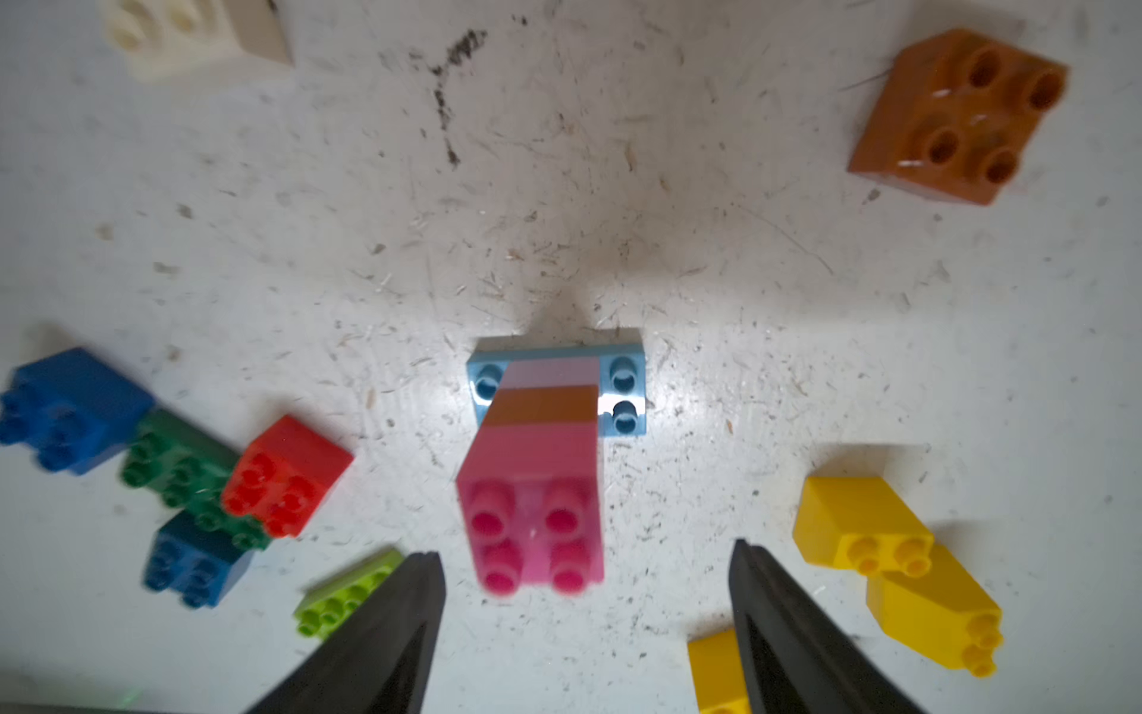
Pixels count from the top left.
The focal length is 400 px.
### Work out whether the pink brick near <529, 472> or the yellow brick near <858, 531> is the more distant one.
yellow brick

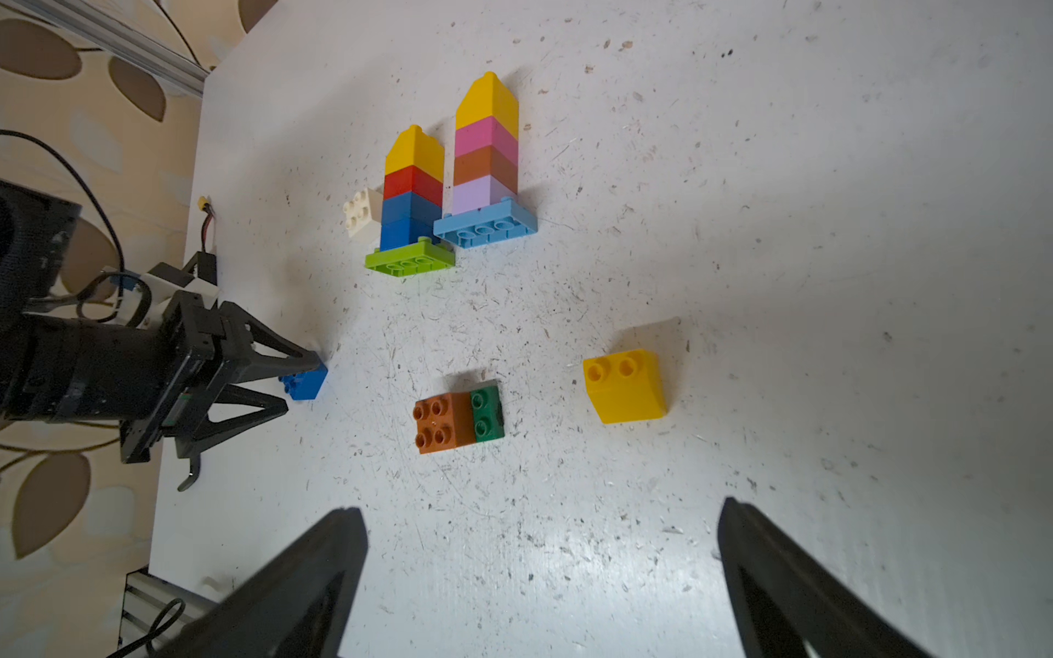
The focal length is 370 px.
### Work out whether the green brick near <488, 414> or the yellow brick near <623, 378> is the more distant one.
green brick

